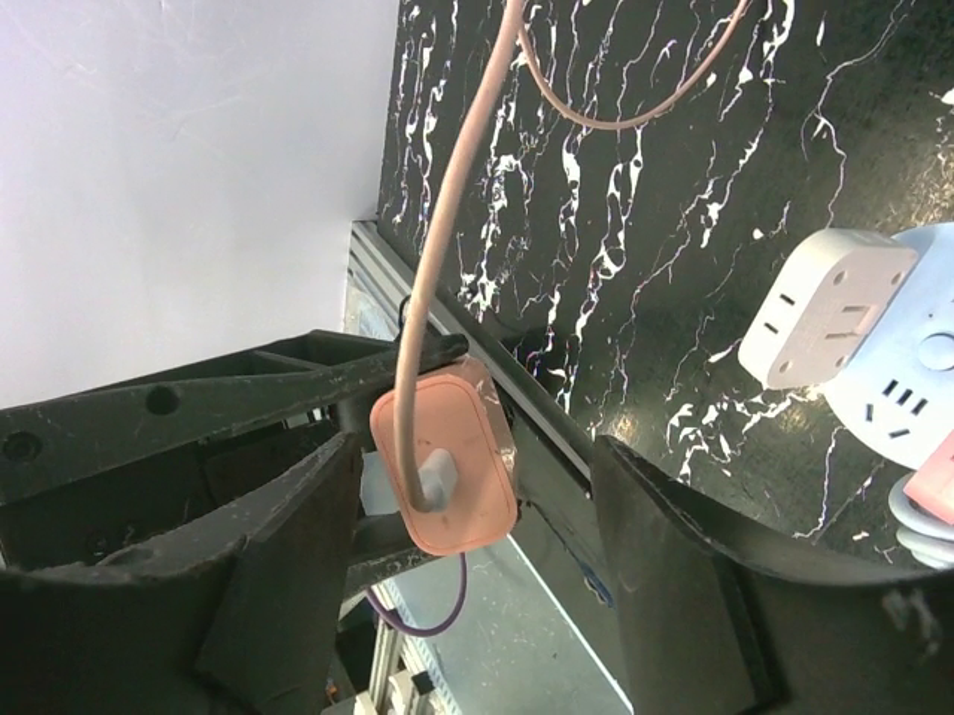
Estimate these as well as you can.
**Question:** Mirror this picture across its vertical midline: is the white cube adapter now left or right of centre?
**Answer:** left

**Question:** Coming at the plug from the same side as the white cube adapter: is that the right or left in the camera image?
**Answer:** right

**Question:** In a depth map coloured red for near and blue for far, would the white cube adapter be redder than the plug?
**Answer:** no

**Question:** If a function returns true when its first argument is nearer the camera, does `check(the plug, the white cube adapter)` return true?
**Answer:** yes

